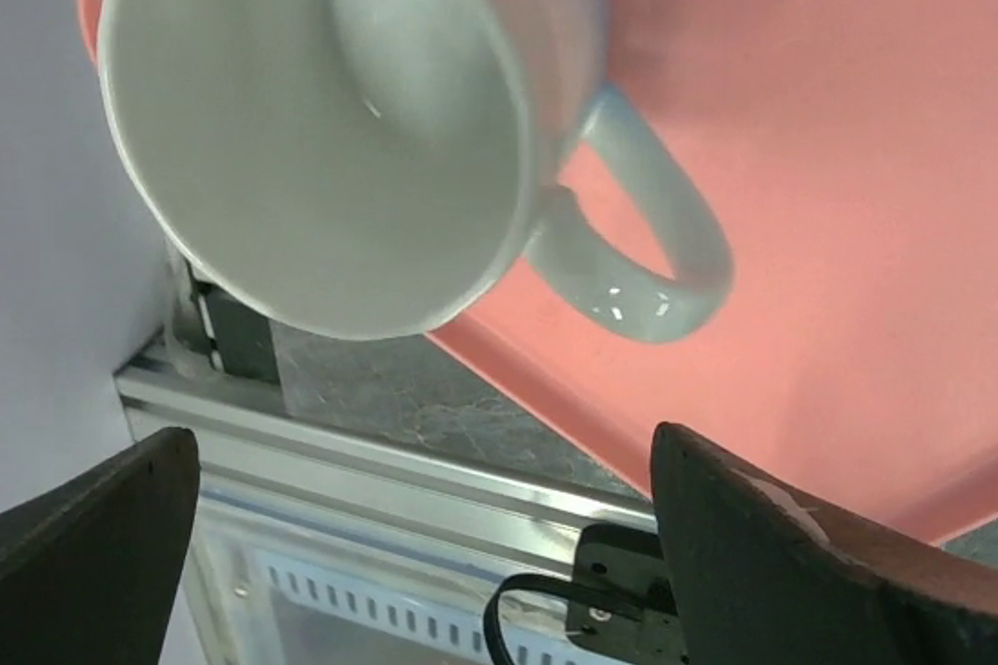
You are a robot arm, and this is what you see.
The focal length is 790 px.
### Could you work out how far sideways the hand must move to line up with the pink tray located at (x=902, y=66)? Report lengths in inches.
4.3 inches to the right

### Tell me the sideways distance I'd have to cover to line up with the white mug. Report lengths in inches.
0.7 inches to the left

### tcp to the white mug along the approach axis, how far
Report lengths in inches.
4.5 inches

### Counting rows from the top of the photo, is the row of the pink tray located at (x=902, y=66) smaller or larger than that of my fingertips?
smaller

